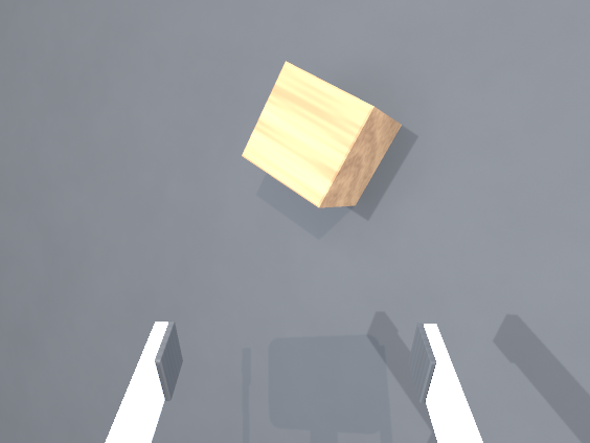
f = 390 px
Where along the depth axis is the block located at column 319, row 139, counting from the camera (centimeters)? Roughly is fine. roughly 19 centimeters
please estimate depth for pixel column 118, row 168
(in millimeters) roughly 340 millimeters
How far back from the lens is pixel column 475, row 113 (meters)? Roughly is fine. roughly 0.21 meters
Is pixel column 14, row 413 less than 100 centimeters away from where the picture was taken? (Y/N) Y
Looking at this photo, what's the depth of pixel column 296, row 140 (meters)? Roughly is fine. roughly 0.20 meters
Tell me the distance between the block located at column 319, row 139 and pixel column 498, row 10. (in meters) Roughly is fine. roughly 0.11 meters
